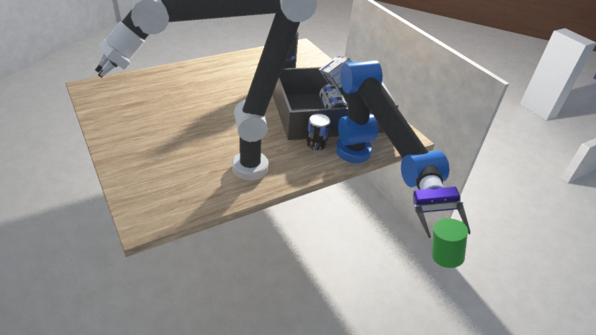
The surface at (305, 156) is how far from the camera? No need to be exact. 5 ft
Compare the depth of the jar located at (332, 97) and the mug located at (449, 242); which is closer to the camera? The mug
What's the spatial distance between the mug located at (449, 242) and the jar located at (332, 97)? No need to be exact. 3 ft
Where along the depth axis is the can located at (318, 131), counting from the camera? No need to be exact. 5 ft
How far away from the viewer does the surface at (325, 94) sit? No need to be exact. 6 ft
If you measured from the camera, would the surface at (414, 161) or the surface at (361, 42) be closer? The surface at (414, 161)
